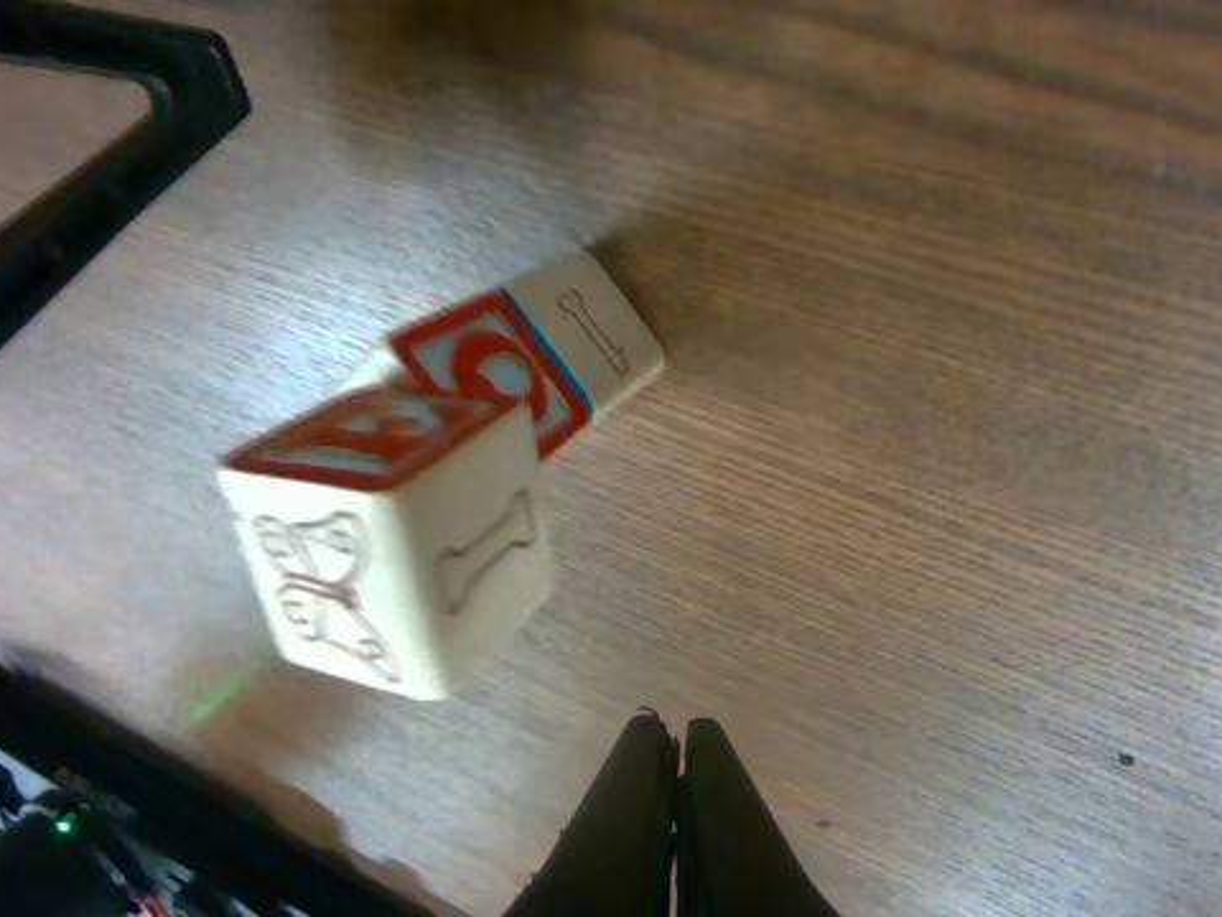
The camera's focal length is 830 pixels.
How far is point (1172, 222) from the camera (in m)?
0.128
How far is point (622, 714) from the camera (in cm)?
22.8
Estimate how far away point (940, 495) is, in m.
0.162
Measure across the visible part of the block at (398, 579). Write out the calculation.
True span ≈ 4.7 cm
Endpoints: (364, 388), (420, 699)
Span in pixels = √((420 - 364)² + (699 - 388)²) = 316 px
